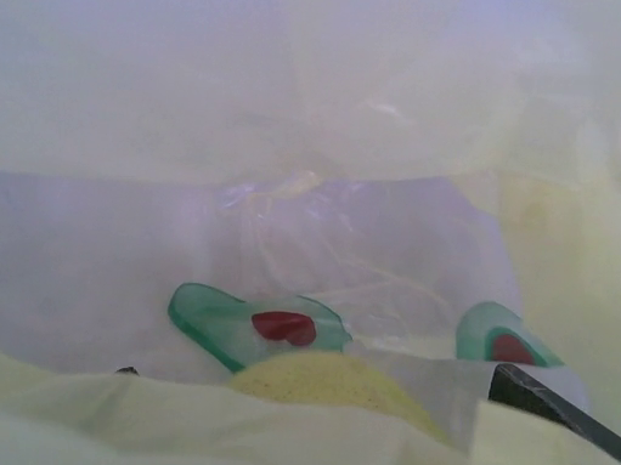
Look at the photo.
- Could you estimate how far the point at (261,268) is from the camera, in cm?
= 17.3
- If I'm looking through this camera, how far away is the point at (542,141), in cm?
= 32.7
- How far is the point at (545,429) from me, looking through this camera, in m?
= 0.074
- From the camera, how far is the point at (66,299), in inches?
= 5.4
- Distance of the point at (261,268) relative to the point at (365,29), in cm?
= 18.6
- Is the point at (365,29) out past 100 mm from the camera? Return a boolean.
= True
